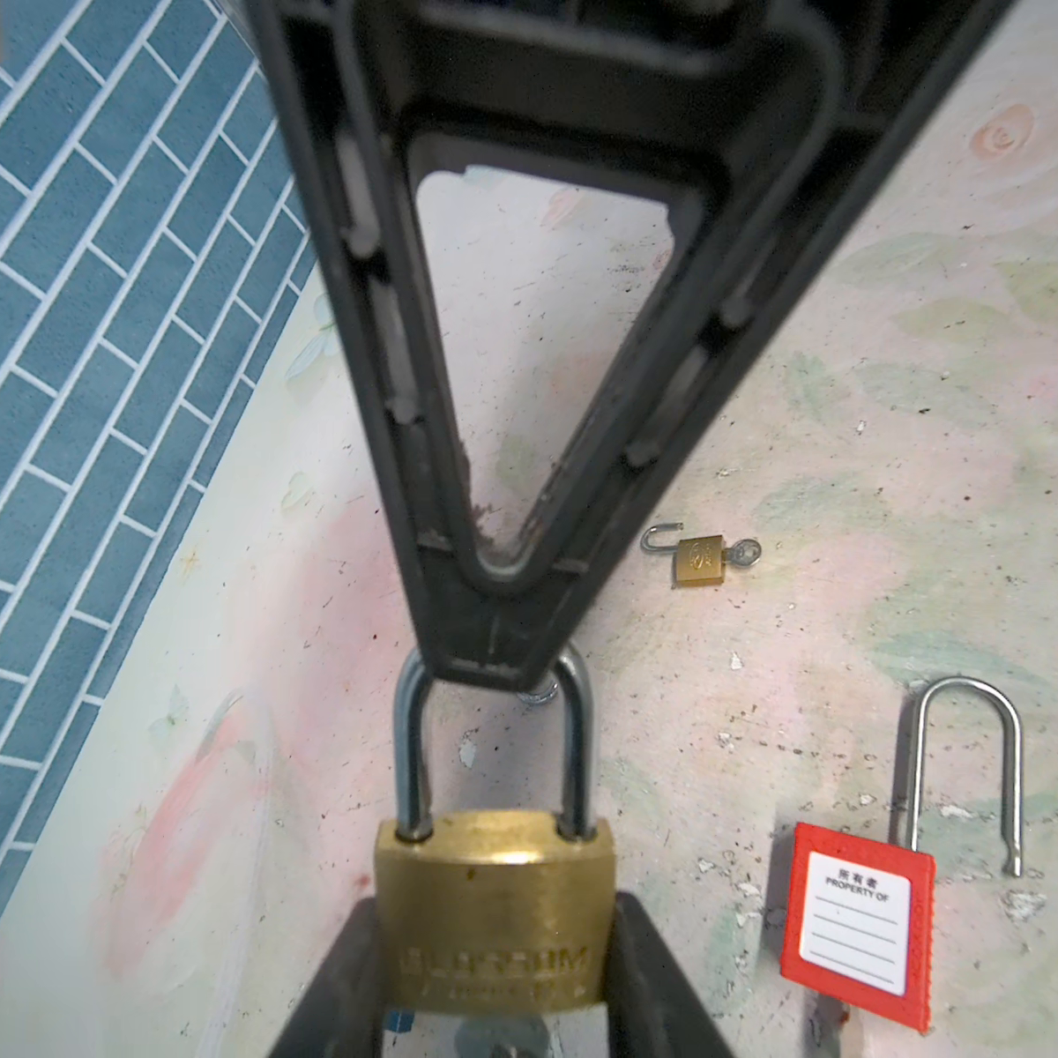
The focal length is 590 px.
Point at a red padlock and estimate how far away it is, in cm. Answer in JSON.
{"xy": [860, 897], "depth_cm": 18.3}
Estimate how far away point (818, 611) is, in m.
0.24
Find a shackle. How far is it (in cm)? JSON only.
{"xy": [577, 824], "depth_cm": 8.7}
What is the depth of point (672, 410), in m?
0.06
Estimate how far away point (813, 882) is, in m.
0.19
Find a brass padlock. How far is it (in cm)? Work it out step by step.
Position in the image: (495, 887)
Endpoints: (378, 836), (608, 828)
Apparent span = sqrt((608 - 378)^2 + (836 - 828)^2) = 230 px
Actual span ≈ 3.4 cm
Distance = focal length * actual span / apparent span = 590 * 3.4 / 230 = 8.7 cm
